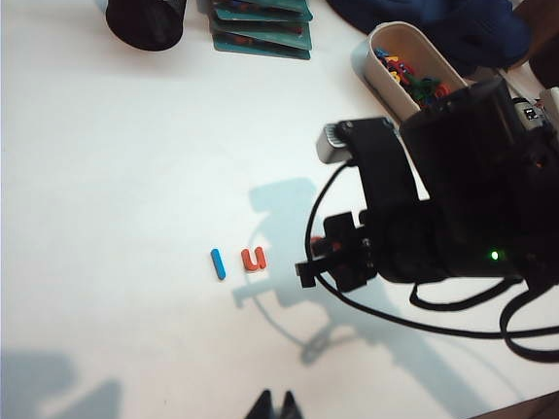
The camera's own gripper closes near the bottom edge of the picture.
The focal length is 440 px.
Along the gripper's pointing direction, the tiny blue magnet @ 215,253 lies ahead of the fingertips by 30.8 centimetres.
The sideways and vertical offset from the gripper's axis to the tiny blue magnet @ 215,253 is 9.7 centimetres left and 15.3 centimetres down.
